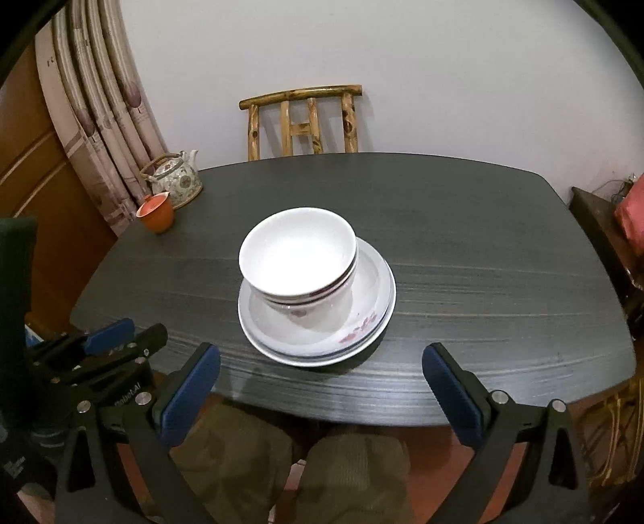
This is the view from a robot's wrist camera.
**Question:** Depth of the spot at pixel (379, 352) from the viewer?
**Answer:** 25.7 centimetres

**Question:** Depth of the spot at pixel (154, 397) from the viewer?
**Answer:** 6.2 centimetres

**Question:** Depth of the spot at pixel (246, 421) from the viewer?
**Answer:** 26.7 centimetres

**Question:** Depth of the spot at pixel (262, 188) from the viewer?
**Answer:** 53.1 centimetres

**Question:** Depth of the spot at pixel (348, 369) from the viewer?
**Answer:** 25.0 centimetres

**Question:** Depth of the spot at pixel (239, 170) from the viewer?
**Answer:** 63.1 centimetres

